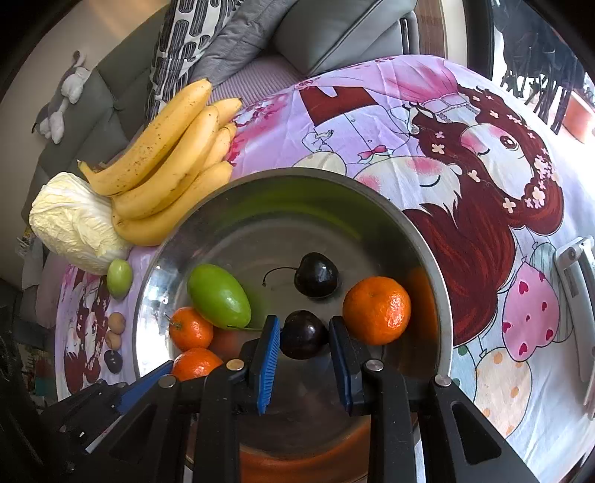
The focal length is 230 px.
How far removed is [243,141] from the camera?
0.255 m

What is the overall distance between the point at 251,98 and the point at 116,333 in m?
0.418

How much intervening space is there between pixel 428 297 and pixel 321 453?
0.115 meters

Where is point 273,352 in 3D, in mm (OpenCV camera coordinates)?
(-13, 41, 98)

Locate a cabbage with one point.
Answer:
(74, 223)

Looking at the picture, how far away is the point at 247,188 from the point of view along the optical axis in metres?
0.170

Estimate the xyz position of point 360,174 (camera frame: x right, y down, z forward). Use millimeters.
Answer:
(46, -69, 167)

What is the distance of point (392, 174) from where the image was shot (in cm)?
15.7

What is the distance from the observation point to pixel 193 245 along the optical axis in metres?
0.188

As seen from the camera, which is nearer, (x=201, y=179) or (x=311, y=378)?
(x=311, y=378)

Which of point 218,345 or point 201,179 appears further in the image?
point 201,179

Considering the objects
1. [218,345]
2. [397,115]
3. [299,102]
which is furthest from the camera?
[299,102]

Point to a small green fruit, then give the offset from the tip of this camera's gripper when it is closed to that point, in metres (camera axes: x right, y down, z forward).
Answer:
[119, 278], offset (-0.227, -0.017, 0.087)

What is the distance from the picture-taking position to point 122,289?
0.221 metres

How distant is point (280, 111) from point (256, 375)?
11.82 inches

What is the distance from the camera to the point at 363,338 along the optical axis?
10.6cm

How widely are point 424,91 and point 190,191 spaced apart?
294mm

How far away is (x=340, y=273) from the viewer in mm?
150

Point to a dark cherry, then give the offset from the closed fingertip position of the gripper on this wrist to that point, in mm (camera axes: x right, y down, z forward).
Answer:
[316, 275], offset (8, -28, 6)

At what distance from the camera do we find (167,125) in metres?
0.167

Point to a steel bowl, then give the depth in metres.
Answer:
(156, 268), 0.176 metres
